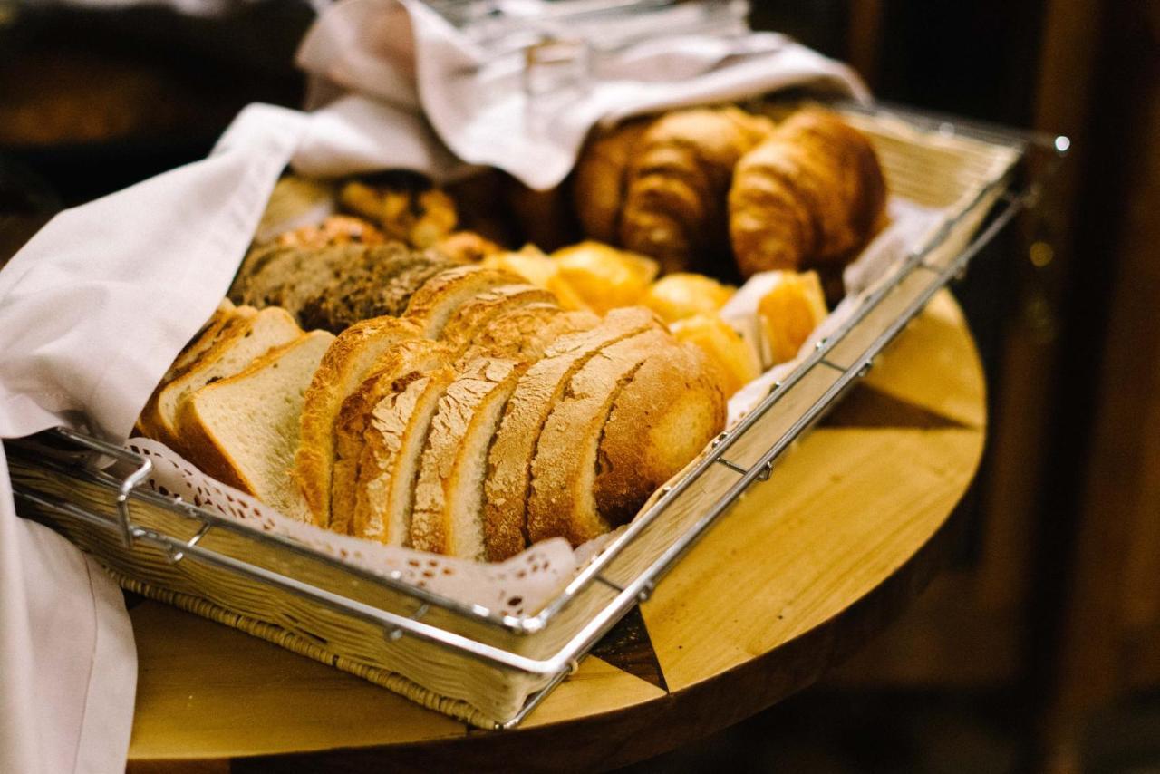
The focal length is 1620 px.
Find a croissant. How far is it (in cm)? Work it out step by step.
Location: (805, 197)
Edges: (738, 267), (863, 136)
Size in the image = sqrt((863 - 738)^2 + (267 - 136)^2) = 181 px
Real size: about 10.0 cm
Depth = focal length * real size / size in the image = 1620 * 10.0 / 181 = 89.5 cm
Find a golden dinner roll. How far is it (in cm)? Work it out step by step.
Location: (604, 274)
Edges: (552, 260), (649, 284)
Size in the image = sqrt((649 - 552)^2 + (284 - 260)^2) = 100 px
Real size: about 5.3 cm
Depth = focal length * real size / size in the image = 1620 * 5.3 / 100 = 85.9 cm
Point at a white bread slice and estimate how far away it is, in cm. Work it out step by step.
Location: (533, 421)
Edges: (488, 558), (613, 310)
Size in the image = sqrt((613 - 488)^2 + (558 - 310)^2) = 278 px
Real size: about 11.7 cm
Depth = focal length * real size / size in the image = 1620 * 11.7 / 278 = 68.2 cm
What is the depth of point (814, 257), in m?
0.908
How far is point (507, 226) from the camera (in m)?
0.978
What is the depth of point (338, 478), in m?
0.673
